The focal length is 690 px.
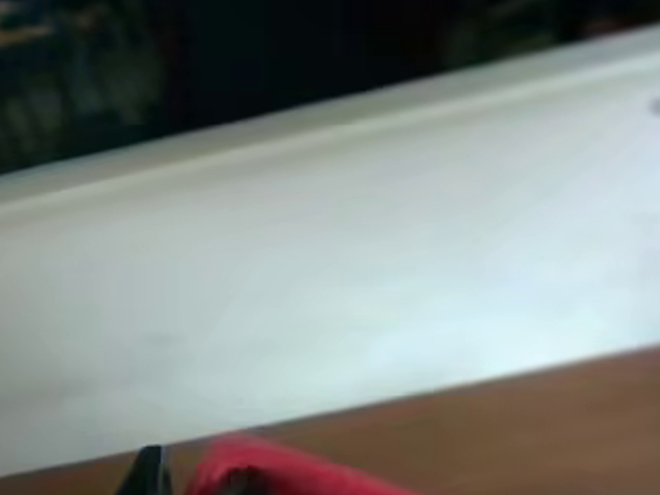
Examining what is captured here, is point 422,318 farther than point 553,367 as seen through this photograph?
No

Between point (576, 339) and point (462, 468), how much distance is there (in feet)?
0.719

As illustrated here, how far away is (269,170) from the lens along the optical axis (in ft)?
2.208

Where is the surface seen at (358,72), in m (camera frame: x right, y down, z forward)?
(0.025, -0.174, 0.697)

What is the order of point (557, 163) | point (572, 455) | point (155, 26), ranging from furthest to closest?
1. point (572, 455)
2. point (557, 163)
3. point (155, 26)

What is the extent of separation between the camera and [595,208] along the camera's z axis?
78.6 cm

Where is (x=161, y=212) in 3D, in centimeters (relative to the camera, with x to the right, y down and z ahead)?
(-16.9, -3.5, 67.0)

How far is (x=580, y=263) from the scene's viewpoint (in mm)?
824

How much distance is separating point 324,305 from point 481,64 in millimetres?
298

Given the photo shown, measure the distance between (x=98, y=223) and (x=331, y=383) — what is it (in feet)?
1.159

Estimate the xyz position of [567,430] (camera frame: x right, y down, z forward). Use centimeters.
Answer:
(26.0, 20.5, 83.4)

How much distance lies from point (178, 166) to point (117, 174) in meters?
0.061

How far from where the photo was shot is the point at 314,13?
25.80 inches

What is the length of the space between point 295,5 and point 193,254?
266 millimetres

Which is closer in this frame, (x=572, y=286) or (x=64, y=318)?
(x=64, y=318)

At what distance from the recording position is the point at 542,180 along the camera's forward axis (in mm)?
751

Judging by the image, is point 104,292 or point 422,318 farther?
point 422,318

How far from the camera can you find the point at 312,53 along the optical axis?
2.213 ft

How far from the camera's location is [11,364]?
28.78 inches

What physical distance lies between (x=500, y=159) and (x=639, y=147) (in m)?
0.143

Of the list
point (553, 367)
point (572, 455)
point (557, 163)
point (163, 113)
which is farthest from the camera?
point (553, 367)

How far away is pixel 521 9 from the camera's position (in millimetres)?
699

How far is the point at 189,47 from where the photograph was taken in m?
0.645
